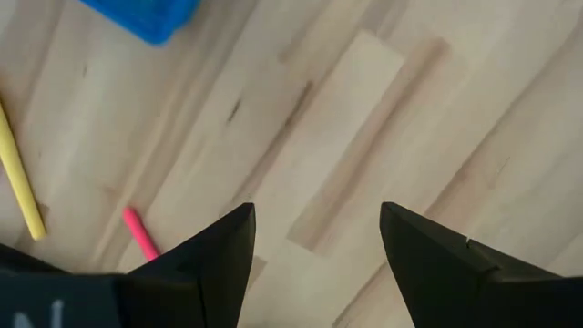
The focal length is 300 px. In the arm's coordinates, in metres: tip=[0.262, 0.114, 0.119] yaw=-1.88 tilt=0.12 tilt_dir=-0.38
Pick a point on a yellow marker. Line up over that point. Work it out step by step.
Yellow marker: pixel (9, 150)
Where the gripper would land: (305, 152)
Offset right in the picture ~ -0.229 m
Offset up in the picture ~ 0.006 m
Picture right, in the arm's axes = (cos(yaw), sin(yaw)) = (cos(-1.88), sin(-1.88)) = (-0.304, -0.953)
Picture up, in the arm's axes = (-sin(yaw), cos(yaw)) = (0.953, -0.304)
Move = offset right * picture right + offset up * picture up = -0.229 * (-0.304, -0.953) + 0.006 * (0.953, -0.304) = (0.075, 0.216) m
Target = tip + move = (0.262, 0.114) + (0.075, 0.216) = (0.337, 0.330) m
Distance to move = sqrt(0.075**2 + 0.216**2) = 0.229 m
Lined up to begin with (within 0.02 m)? 0.229 >= 0.02, so no
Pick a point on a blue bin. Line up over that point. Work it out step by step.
Blue bin: pixel (152, 17)
Where the gripper would land: (305, 152)
Offset right in the picture ~ -0.085 m
Offset up in the picture ~ 0.085 m
Picture right, in the arm's axes = (cos(yaw), sin(yaw)) = (cos(-1.88), sin(-1.88)) = (-0.304, -0.953)
Picture up, in the arm's axes = (-sin(yaw), cos(yaw)) = (0.953, -0.304)
Move = offset right * picture right + offset up * picture up = -0.085 * (-0.304, -0.953) + 0.085 * (0.953, -0.304) = (0.107, 0.055) m
Target = tip + move = (0.262, 0.114) + (0.107, 0.055) = (0.369, 0.169) m
Distance to move = sqrt(0.107**2 + 0.055**2) = 0.120 m
Lined up to begin with (within 0.02 m)? 0.120 >= 0.02, so no
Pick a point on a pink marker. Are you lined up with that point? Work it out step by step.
Pink marker: pixel (132, 220)
Where the gripper would land: (305, 152)
Offset right in the picture ~ -0.148 m
Offset up in the picture ~ -0.057 m
Picture right, in the arm's axes = (cos(yaw), sin(yaw)) = (cos(-1.88), sin(-1.88)) = (-0.304, -0.953)
Picture up, in the arm's axes = (-sin(yaw), cos(yaw)) = (0.953, -0.304)
Move = offset right * picture right + offset up * picture up = -0.148 * (-0.304, -0.953) + (-0.057) * (0.953, -0.304) = (-0.009, 0.158) m
Target = tip + move = (0.262, 0.114) + (-0.009, 0.158) = (0.253, 0.272) m
Distance to move = sqrt((-0.009)**2 + 0.158**2) = 0.158 m
Lined up (within 0.02 m)? 0.158 >= 0.02, so no
